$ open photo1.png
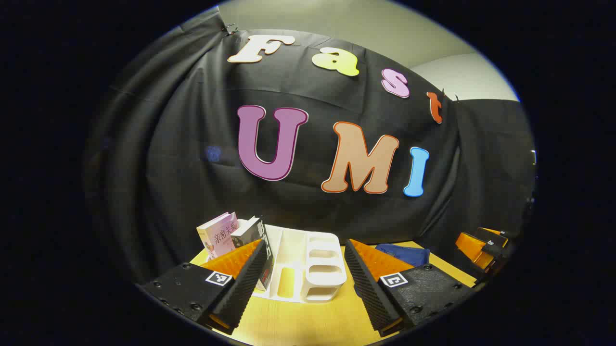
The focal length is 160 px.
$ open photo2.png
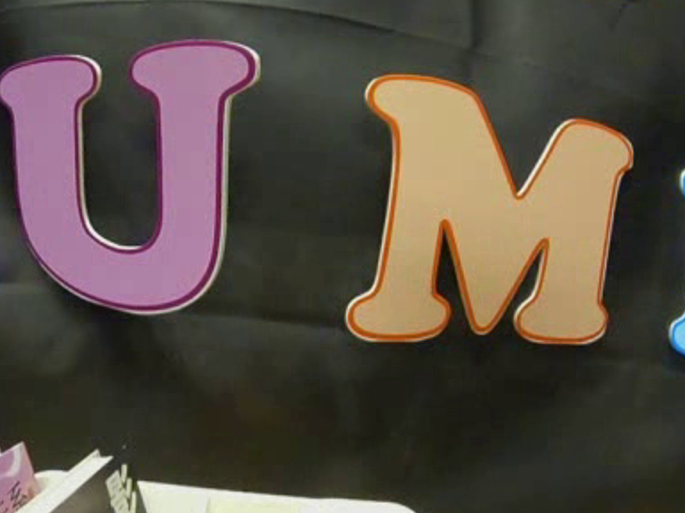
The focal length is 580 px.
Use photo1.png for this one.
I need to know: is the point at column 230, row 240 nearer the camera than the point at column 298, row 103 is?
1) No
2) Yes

2)

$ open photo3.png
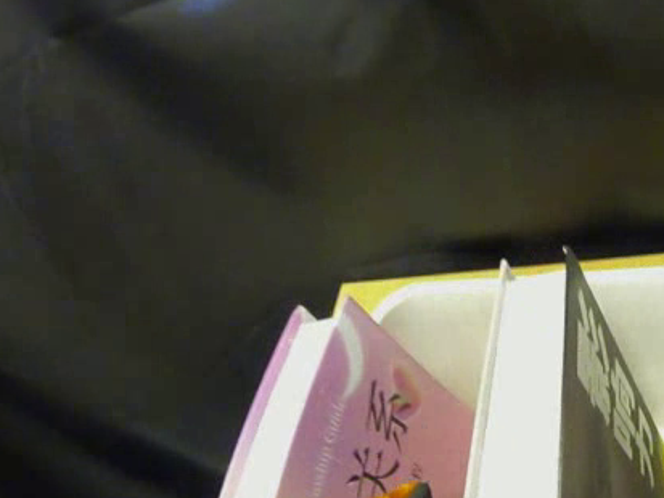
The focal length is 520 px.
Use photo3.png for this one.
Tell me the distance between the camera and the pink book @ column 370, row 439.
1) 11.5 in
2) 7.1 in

2)

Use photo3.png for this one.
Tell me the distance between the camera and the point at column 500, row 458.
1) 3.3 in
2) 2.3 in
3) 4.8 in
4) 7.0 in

3)

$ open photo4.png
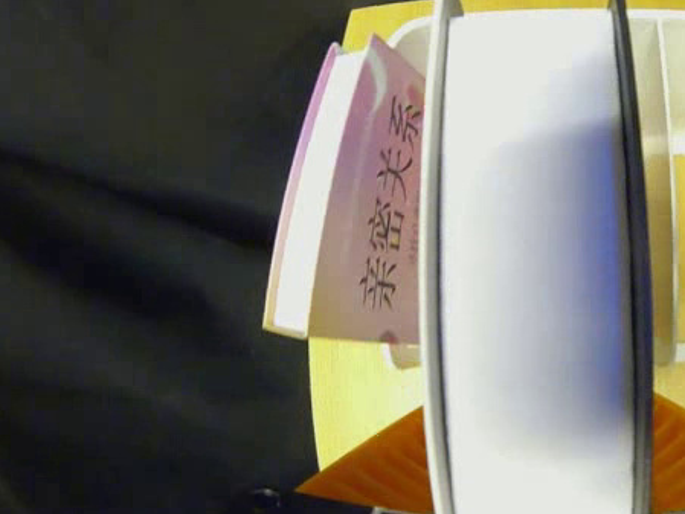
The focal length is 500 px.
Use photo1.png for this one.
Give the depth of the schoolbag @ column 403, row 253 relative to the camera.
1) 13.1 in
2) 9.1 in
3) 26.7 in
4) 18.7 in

4)

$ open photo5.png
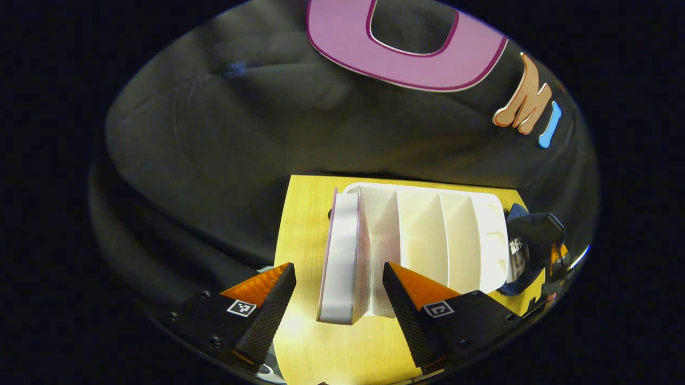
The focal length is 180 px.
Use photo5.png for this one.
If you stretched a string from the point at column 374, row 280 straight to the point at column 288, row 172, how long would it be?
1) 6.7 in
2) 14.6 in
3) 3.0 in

2)

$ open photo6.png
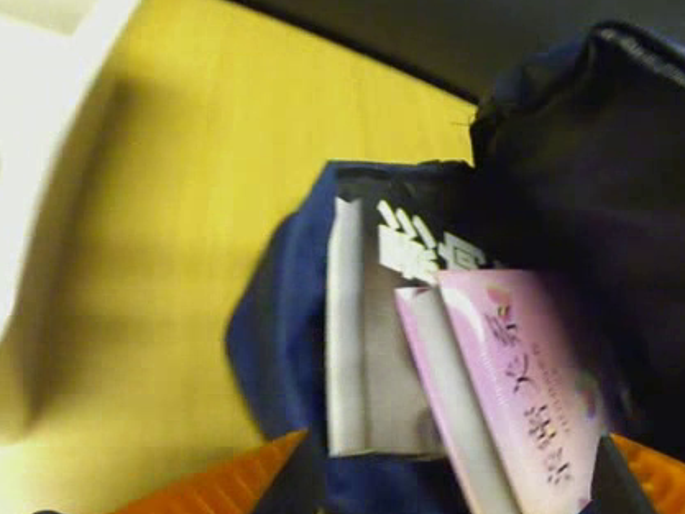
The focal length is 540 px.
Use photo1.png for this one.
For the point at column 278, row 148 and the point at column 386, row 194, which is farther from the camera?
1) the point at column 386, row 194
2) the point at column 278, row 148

1)

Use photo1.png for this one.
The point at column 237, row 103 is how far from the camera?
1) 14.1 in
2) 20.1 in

2)

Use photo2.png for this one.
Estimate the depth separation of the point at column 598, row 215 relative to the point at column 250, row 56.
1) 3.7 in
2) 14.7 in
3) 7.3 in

1)

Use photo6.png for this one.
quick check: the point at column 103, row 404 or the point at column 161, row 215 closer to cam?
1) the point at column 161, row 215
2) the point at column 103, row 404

2)

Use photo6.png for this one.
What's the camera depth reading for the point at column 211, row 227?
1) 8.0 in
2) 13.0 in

2)

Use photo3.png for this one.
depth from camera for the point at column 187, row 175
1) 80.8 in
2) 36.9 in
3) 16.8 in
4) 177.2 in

3)

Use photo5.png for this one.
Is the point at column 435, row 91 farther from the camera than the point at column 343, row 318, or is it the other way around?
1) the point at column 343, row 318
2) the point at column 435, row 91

2)

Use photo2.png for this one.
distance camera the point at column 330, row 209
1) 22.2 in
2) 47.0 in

1)

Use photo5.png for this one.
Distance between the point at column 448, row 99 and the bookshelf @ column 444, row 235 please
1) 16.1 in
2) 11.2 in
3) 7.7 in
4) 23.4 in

2)

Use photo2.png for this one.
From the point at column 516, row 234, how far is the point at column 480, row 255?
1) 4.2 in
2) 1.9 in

2)

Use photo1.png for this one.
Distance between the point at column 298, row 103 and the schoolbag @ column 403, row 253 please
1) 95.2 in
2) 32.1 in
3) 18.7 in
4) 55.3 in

2)

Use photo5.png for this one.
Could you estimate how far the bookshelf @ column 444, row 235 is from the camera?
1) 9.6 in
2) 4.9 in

1)

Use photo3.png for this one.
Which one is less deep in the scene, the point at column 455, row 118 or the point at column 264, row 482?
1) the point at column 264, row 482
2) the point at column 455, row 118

1)

